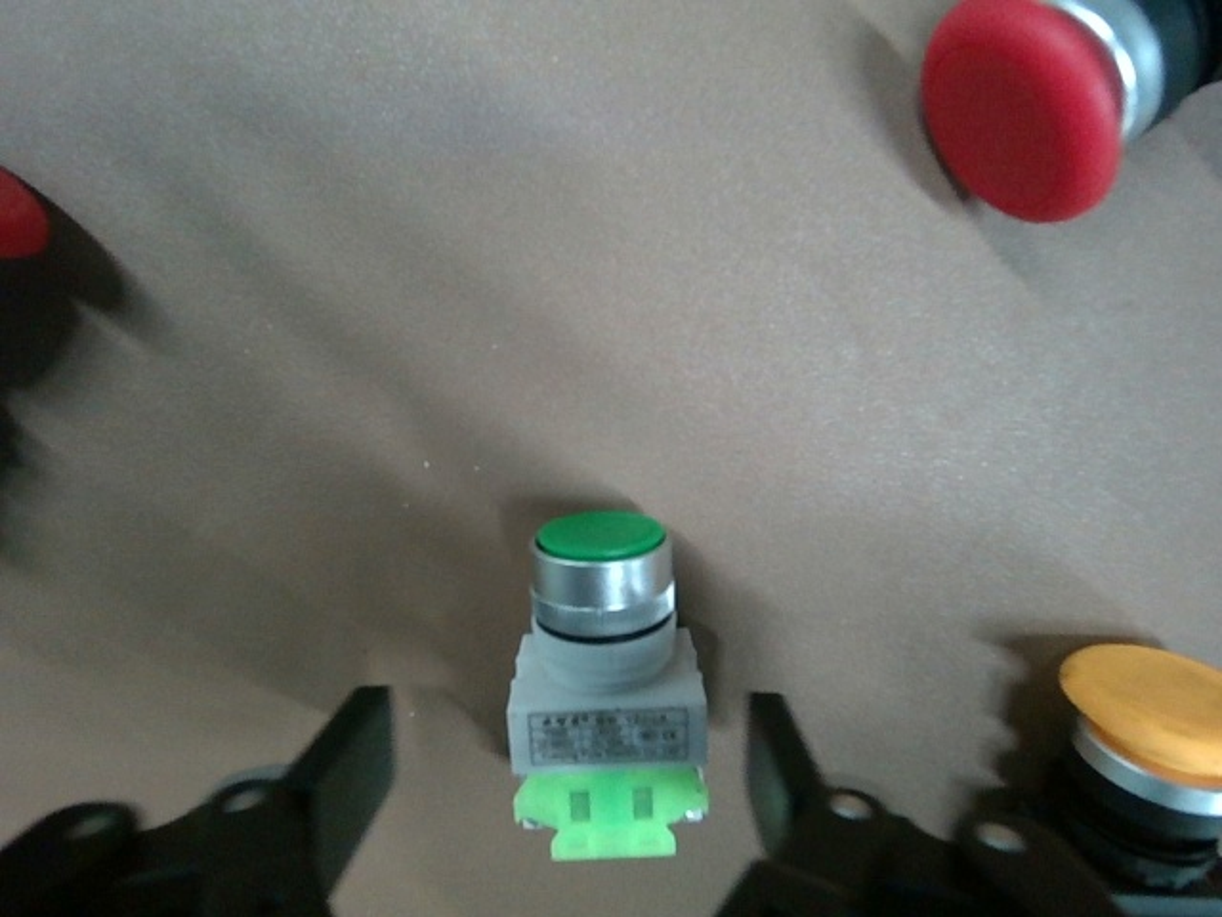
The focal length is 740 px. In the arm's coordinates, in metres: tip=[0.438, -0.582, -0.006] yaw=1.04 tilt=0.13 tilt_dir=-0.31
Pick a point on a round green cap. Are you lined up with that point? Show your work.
Round green cap: pixel (602, 535)
Where the gripper would land: (570, 746)
Error right in the picture ~ 0.008 m
Error up in the picture ~ 0.055 m
Picture right, in the arm's axes = (cos(yaw), sin(yaw)) = (cos(1.04), sin(1.04)) = (0.506, 0.862)
Picture up, in the arm's axes = (-sin(yaw), cos(yaw)) = (-0.862, 0.506)
Move = error right * picture right + error up * picture up = 0.008 * (0.506, 0.862) + 0.055 * (-0.862, 0.506) = (-0.043, 0.035) m
New position = tip + move = (0.438, -0.582) + (-0.043, 0.035) = (0.395, -0.547) m
Length of the move = sqrt((-0.043)**2 + 0.035**2) = 0.055 m
Lined up (within 0.02 m)? 0.055 >= 0.02, so no
